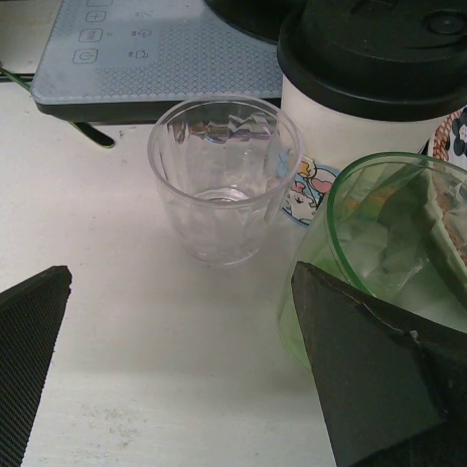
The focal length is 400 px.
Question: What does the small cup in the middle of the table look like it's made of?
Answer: It looks like it's made of clear plastic.

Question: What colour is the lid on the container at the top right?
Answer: The lid is black.

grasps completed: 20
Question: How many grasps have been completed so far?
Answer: 20 grasps have been completed.

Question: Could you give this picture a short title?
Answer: Cups on a white tabletop

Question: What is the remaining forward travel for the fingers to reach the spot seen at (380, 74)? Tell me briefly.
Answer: 2.3 inches ahead.

